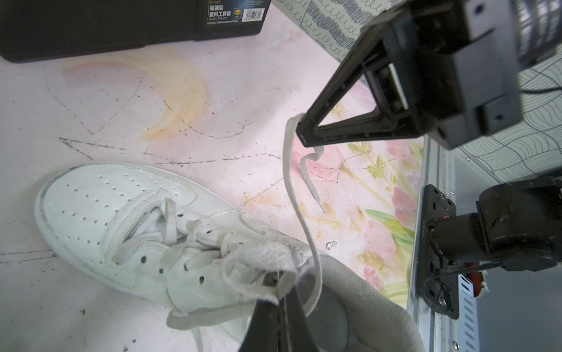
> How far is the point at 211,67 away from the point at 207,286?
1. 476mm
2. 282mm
2
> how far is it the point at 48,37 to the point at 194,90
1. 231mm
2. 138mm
2
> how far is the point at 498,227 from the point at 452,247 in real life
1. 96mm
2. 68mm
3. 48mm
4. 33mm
2
